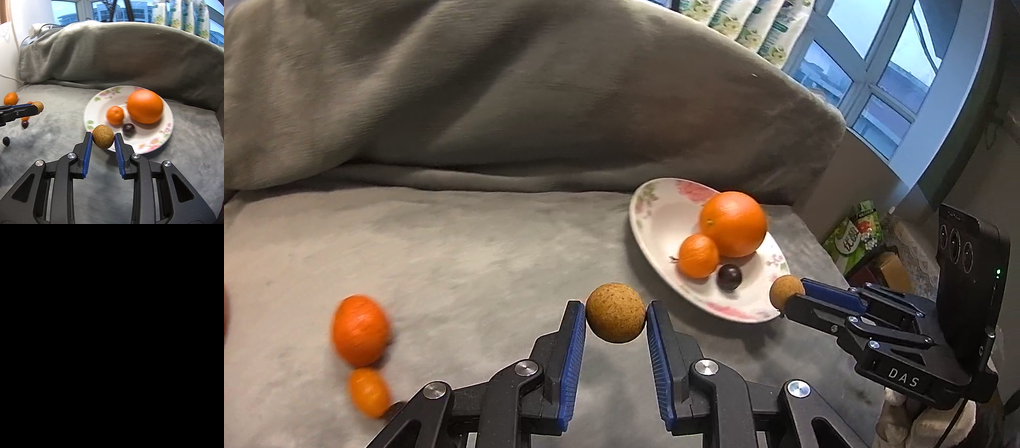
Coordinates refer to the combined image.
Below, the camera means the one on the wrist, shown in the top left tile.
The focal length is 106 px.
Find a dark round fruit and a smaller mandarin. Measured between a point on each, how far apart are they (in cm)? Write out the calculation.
Dark round fruit: at (128, 128), depth ≈ 18.5 cm
Smaller mandarin: at (115, 115), depth ≈ 19.9 cm
Difference in the image plane ≈ 3.3 cm
Depth difference = 19.9 - 18.5 = 1.4 cm
Distance = sqrt(difference in the image plane^2 + depth difference^2) = sqrt(3.3^2 + 1.4^2) = 3.6 cm
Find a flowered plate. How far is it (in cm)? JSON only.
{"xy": [99, 106], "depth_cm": 23.7}
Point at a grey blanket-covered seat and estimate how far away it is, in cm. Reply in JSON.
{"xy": [60, 106], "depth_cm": 28.2}
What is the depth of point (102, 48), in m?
0.230
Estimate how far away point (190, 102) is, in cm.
22.3
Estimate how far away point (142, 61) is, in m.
0.222
